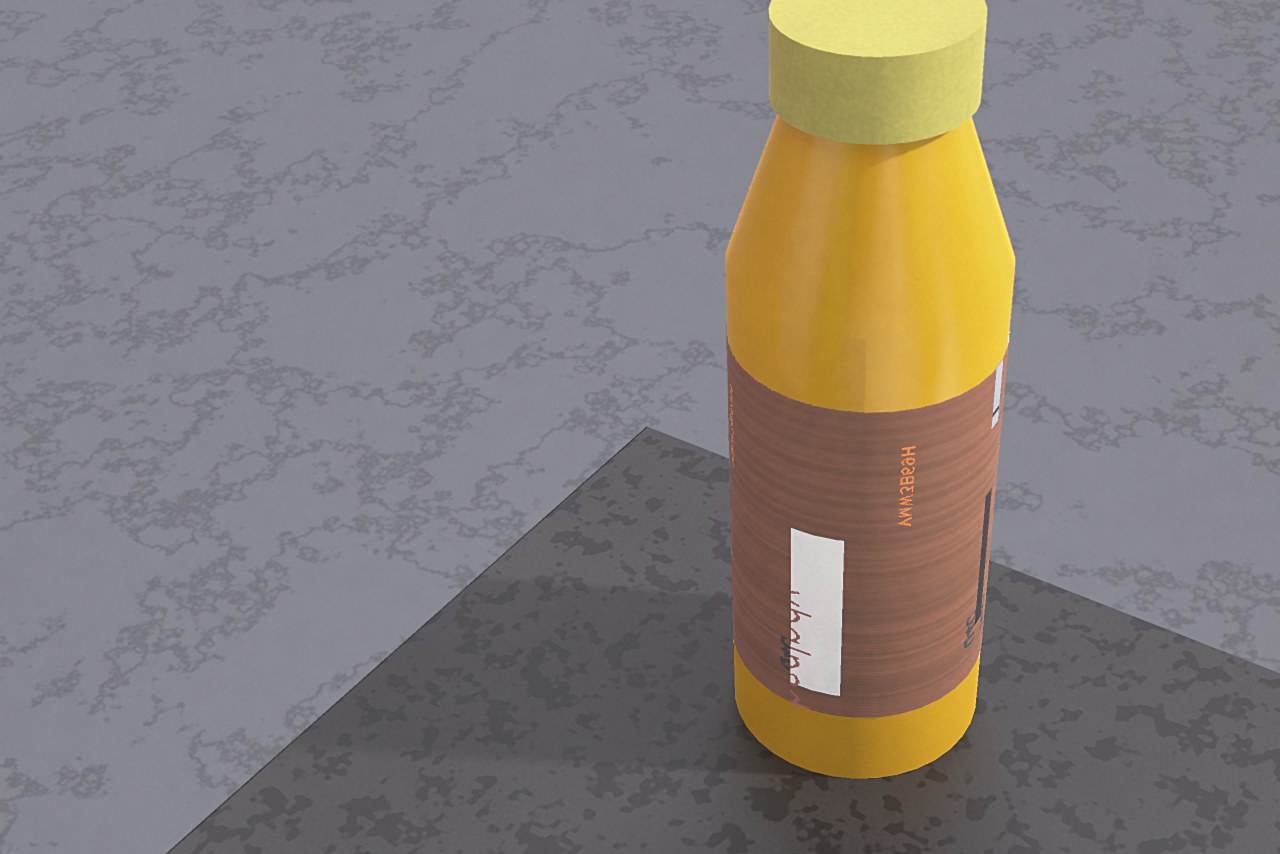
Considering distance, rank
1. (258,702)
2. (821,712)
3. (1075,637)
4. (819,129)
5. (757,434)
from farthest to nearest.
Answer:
1. (258,702)
2. (1075,637)
3. (821,712)
4. (757,434)
5. (819,129)

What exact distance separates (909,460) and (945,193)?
0.042 metres

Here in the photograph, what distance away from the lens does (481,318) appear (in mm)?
2017

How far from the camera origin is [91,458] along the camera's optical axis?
1846 mm

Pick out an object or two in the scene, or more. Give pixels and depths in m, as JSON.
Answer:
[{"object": "bottle", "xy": [866, 387], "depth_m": 0.266}]

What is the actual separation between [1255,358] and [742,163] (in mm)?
681

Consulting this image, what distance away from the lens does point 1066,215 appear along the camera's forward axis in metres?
2.133

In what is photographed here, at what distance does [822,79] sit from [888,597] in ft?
0.286

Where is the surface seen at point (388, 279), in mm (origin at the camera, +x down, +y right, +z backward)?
(-168, -286, -2091)

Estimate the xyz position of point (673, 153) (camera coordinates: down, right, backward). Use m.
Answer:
(-0.342, 0.042, -2.296)

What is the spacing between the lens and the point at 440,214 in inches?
86.70

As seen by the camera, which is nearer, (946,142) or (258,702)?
(946,142)

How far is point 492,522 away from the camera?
5.698ft

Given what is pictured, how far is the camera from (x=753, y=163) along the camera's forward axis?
2.266 meters

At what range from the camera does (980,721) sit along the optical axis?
0.325 meters

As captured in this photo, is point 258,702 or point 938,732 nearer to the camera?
point 938,732

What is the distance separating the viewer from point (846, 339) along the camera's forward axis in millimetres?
262

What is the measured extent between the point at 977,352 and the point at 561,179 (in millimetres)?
2014
